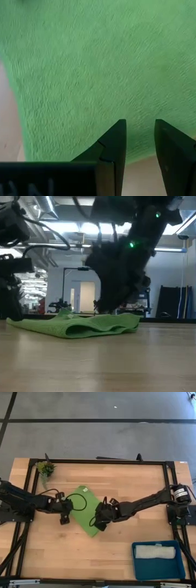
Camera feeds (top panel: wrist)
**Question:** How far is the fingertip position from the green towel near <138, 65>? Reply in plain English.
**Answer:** Distance from the fingertips to the green towel near <138, 65>: 4.7 centimeters.

